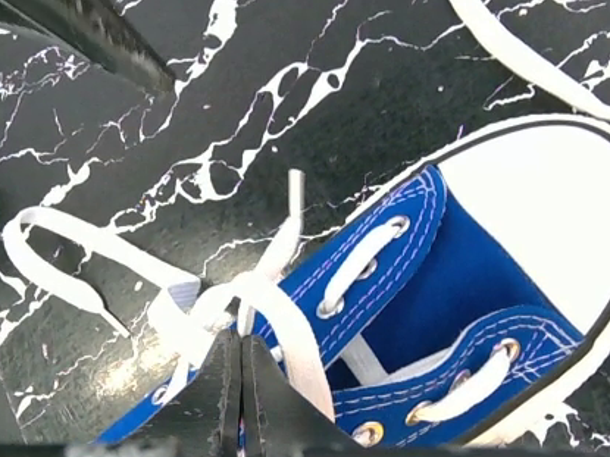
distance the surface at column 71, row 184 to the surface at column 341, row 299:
0.159 meters
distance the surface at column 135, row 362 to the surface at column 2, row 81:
0.167 meters
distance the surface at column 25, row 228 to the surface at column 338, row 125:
0.155 meters
